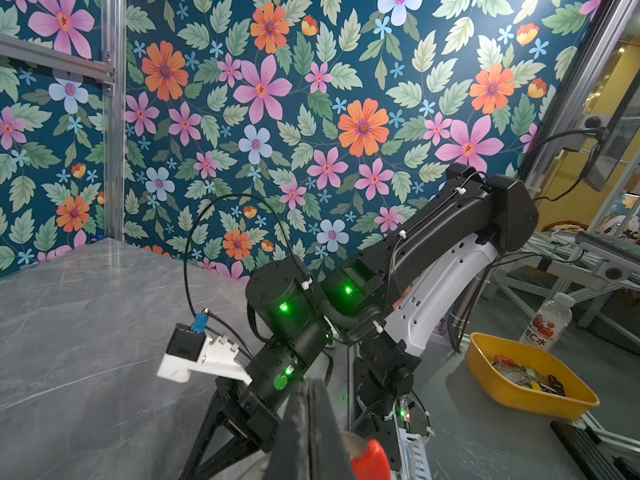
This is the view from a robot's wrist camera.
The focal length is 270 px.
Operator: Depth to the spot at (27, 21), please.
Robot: 47.6 cm
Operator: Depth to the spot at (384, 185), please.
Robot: 68.1 cm
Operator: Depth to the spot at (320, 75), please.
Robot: 62.1 cm
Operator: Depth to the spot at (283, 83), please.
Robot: 63.5 cm
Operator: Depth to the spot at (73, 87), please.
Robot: 58.0 cm
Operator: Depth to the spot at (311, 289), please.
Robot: 28.2 cm
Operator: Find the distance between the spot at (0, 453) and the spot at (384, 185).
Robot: 74.6 cm
